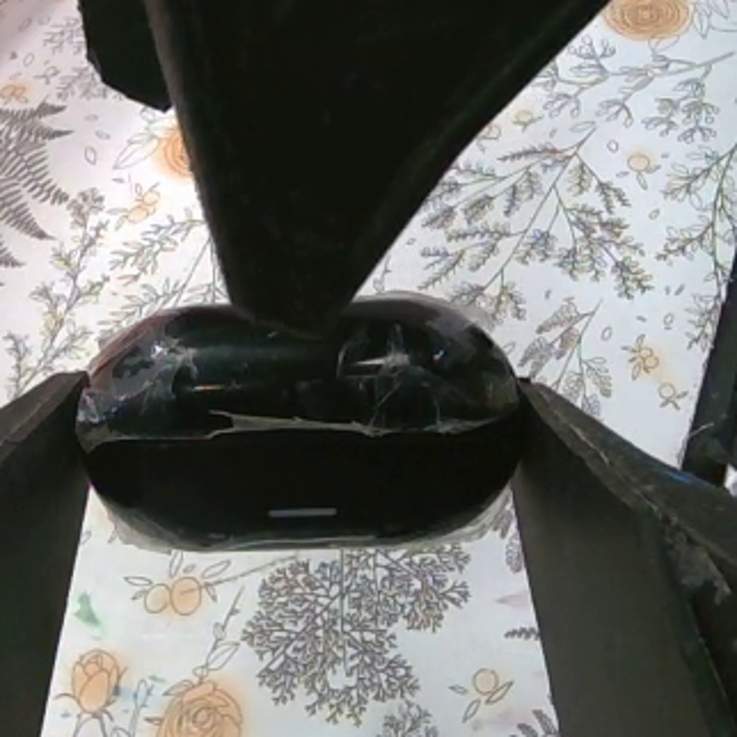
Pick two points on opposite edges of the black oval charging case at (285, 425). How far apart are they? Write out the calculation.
True size ≈ 6.3 cm
Opposite edges: (78, 433), (520, 416)
Apparent size = sqrt((520 - 78)^2 + (433 - 416)^2) = 442 px
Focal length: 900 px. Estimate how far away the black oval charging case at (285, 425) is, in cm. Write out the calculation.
Depth = focal length * true size / apparent size = 900 * 6.3 / 442 = 12.8 cm
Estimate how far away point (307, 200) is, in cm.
9.1
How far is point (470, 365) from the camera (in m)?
0.126
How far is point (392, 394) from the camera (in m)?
0.123
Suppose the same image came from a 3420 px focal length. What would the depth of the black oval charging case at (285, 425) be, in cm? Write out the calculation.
Depth = focal length * true size / apparent size = 3420 * 6.3 / 442 = 48.7 cm
